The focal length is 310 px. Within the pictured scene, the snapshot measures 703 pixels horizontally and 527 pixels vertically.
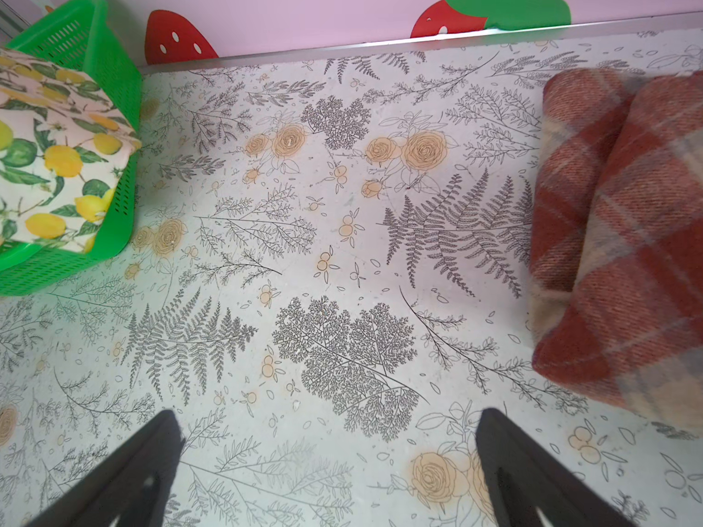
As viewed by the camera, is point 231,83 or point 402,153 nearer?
point 402,153

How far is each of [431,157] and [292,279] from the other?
0.536 feet

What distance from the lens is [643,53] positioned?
26.1 centimetres

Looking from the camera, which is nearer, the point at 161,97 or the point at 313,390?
the point at 313,390

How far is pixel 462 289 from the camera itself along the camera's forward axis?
24.3cm

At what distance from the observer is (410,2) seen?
1.066ft

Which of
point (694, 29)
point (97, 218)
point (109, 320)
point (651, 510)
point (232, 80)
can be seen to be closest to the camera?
point (651, 510)

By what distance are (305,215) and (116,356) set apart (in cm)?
24.3

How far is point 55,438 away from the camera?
299 millimetres

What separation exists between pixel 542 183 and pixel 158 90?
0.510 m

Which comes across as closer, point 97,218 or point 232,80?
point 97,218

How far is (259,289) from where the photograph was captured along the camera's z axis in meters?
0.289

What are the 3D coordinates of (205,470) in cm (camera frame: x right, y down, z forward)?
(-12.1, 15.9, 25.1)

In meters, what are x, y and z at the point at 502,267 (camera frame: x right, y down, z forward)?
(0.112, 0.002, 0.241)

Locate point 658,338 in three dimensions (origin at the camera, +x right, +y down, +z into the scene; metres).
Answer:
(0.155, 0.035, 0.171)

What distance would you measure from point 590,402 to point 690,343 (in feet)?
0.197

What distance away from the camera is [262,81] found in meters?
0.376

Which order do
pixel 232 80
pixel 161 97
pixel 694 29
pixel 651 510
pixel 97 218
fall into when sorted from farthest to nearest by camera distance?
pixel 161 97, pixel 232 80, pixel 694 29, pixel 97 218, pixel 651 510

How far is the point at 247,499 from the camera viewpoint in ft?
0.777

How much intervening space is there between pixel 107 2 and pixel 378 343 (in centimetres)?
52.1

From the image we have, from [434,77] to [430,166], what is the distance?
0.096 m

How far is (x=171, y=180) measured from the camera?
36.8 centimetres

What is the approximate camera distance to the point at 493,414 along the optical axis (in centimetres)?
9.3
